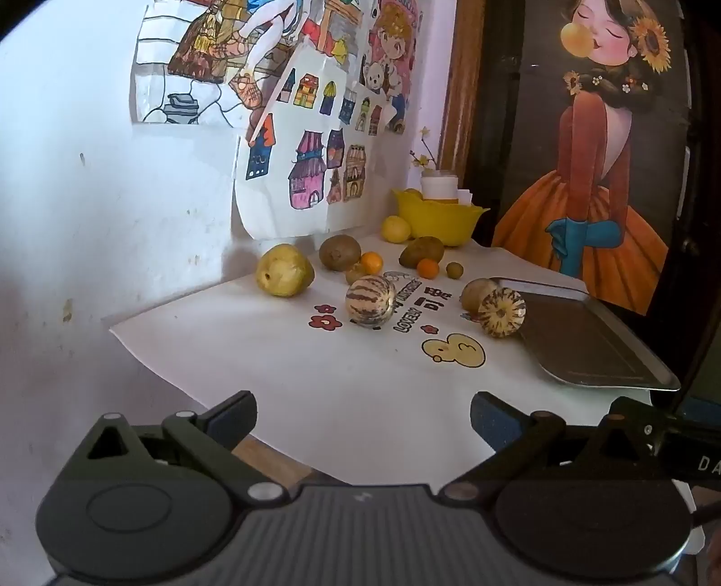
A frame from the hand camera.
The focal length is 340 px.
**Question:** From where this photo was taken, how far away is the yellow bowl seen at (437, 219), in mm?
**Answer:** Depth: 664 mm.

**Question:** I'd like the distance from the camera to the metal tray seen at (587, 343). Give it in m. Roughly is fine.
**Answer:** I'd estimate 0.36 m.

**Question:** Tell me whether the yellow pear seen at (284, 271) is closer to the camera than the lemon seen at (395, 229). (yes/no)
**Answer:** Yes.

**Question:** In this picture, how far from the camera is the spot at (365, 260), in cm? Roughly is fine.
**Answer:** Roughly 46 cm.

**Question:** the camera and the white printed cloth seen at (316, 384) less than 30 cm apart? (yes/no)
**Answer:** Yes.

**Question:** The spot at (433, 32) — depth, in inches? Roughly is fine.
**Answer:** Roughly 27 in.

